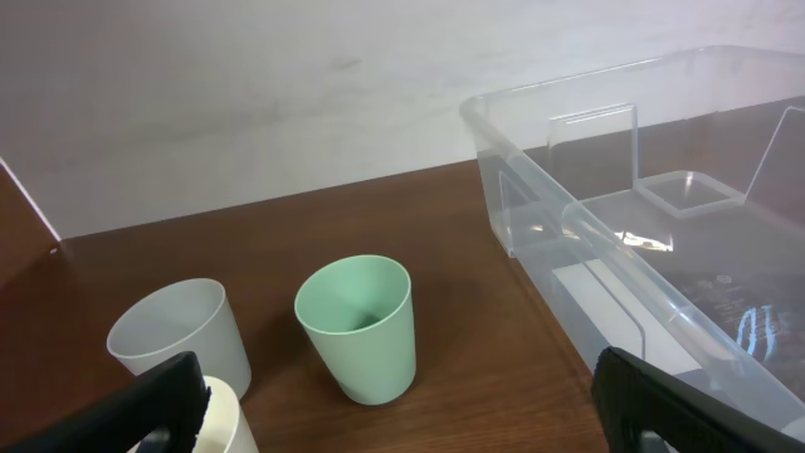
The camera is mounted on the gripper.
the mint cup at <354, 308> estimated length: 10 cm.
farthest of the container at <642, 155> and the mint cup at <354, 308>: The container.
estimated width of the mint cup at <354, 308>: 7 cm.
